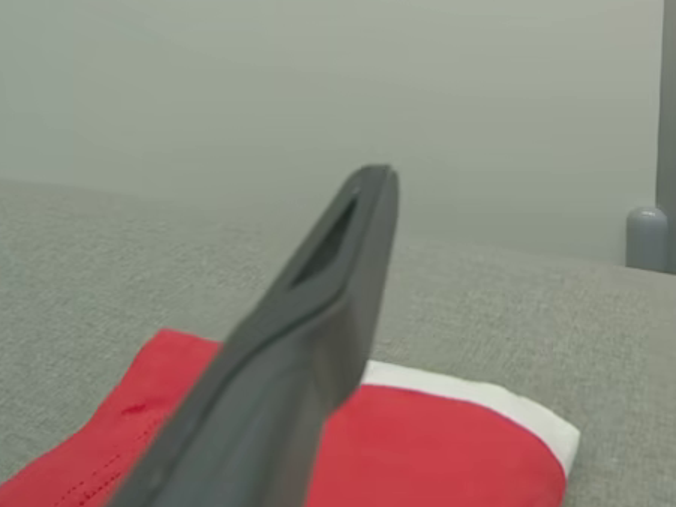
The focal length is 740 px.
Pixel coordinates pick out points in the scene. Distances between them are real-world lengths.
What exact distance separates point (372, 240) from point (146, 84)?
0.855 m

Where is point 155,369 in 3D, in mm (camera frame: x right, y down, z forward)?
(-61, 39, 293)

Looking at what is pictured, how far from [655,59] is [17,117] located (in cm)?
81.9

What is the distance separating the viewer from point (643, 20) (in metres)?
0.553

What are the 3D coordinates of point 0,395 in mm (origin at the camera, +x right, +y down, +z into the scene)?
(-140, 58, 376)

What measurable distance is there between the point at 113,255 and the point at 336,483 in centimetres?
28.1

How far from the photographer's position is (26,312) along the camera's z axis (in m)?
0.433

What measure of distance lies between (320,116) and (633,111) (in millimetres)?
332

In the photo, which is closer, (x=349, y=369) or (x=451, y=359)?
(x=349, y=369)

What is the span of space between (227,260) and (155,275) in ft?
0.122

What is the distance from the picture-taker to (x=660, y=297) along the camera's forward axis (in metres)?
0.368

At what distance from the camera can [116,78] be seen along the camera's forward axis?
920 mm

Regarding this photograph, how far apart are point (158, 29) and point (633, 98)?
518mm

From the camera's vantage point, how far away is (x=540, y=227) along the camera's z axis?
71.9cm

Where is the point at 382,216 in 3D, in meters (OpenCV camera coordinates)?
(0.006, -0.005, 0.101)

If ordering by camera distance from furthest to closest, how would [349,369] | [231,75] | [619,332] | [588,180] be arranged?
[231,75] → [588,180] → [619,332] → [349,369]

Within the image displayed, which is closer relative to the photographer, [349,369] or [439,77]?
[349,369]

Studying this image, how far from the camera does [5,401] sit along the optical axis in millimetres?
371

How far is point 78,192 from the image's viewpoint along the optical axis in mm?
592

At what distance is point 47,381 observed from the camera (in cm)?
37.8

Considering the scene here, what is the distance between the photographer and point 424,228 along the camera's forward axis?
0.795 metres

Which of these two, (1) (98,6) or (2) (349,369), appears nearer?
(2) (349,369)

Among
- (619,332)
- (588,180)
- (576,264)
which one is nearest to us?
(619,332)
